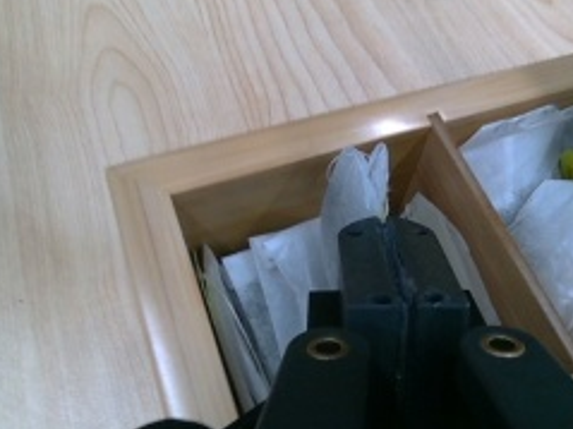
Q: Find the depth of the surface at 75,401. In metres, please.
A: approx. 0.168 m
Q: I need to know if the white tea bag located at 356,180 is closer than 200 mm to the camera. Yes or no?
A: yes
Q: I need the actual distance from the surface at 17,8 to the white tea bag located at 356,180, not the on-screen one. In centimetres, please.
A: approx. 21.6 cm
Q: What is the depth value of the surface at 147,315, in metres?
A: approx. 0.107 m
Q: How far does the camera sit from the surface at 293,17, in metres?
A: approx. 0.256 m
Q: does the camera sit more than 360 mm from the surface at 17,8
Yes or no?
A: no
